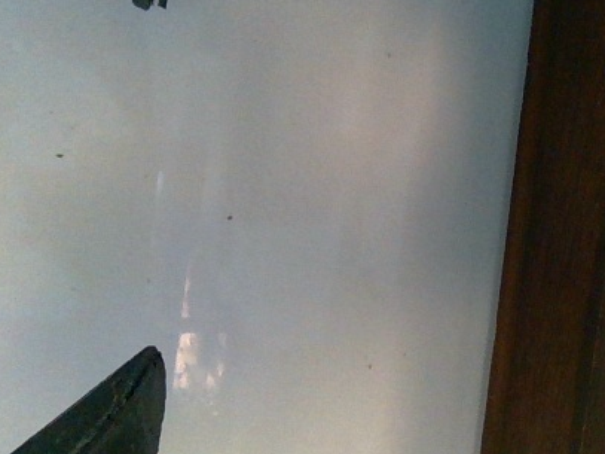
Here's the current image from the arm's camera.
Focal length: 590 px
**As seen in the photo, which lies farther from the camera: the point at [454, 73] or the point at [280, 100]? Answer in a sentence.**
Measured from the camera, the farther of the point at [454, 73] and the point at [280, 100] is the point at [454, 73].

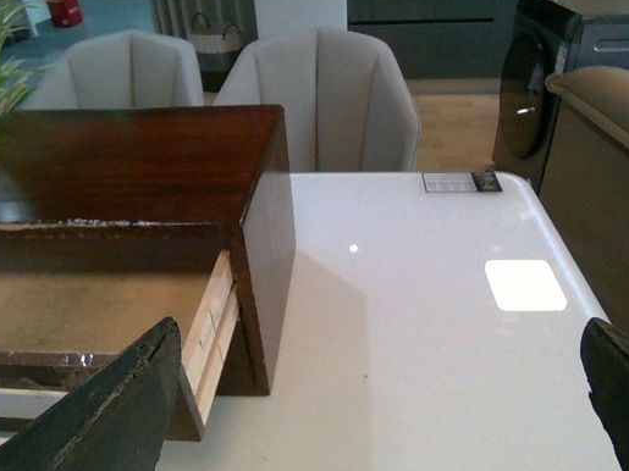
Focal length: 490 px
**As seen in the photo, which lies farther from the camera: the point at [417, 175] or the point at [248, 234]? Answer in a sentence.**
Measured from the camera, the farther of the point at [417, 175] and the point at [248, 234] is the point at [417, 175].

